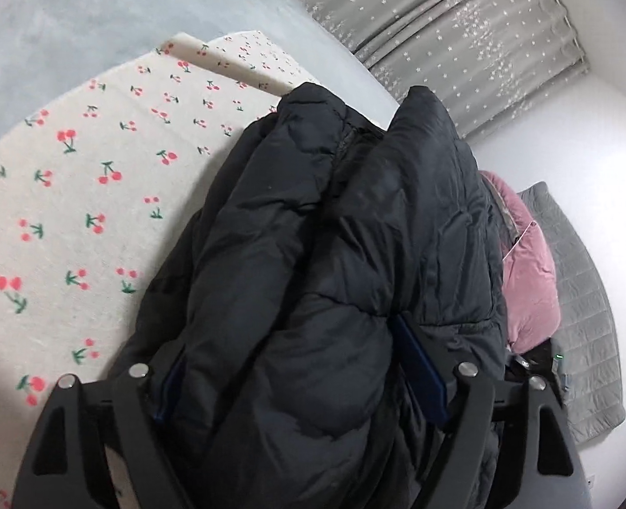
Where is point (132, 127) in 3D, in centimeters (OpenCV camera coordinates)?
(-10.3, -7.2, 11.6)

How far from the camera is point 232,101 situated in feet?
0.65

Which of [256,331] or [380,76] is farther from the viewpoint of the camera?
[380,76]

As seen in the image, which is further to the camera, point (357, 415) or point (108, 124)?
point (108, 124)

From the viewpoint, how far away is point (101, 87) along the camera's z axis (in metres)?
0.10

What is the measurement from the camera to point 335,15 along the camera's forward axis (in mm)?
1550

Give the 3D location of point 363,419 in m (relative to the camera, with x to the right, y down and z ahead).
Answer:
(0.017, 0.055, 0.078)

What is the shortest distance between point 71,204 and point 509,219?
1435mm

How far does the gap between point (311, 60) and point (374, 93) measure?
39.7 cm

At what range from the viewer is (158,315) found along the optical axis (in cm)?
9.5

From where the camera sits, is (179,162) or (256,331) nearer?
(256,331)

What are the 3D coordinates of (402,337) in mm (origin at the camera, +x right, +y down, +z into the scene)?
(33, 31, 93)

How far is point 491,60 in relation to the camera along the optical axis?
1613 millimetres

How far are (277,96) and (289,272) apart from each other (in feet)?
0.83

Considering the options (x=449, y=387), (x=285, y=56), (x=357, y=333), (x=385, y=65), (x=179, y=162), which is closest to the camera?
(x=449, y=387)

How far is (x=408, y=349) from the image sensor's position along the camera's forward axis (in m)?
0.09

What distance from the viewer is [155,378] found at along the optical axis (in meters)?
0.06

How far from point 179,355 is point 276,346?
0.104ft

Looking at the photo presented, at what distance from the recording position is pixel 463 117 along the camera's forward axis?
2.15 m

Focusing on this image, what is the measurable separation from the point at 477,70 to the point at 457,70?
0.734ft

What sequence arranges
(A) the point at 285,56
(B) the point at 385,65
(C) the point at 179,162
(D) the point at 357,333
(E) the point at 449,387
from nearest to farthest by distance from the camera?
(E) the point at 449,387, (D) the point at 357,333, (C) the point at 179,162, (A) the point at 285,56, (B) the point at 385,65

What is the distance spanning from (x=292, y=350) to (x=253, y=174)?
0.07 metres

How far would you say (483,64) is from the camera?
5.497ft
